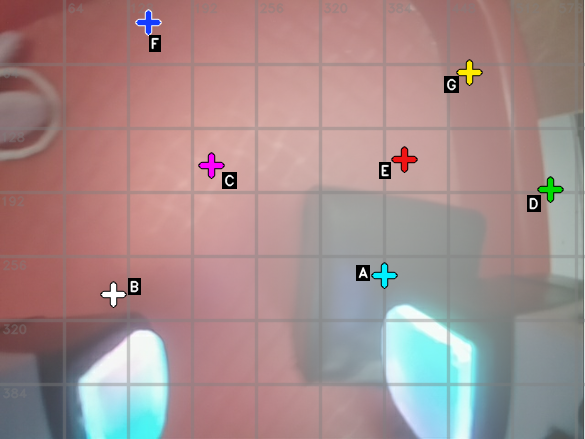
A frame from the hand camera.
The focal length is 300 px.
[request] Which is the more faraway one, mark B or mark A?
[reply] mark B
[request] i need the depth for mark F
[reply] 8.4 centimetres
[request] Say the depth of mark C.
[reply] 8.9 centimetres
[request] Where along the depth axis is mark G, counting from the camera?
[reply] 8.1 centimetres
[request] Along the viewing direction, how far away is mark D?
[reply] 10.1 centimetres
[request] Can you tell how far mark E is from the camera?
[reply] 9.3 centimetres
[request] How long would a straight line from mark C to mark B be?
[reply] 5.0 centimetres
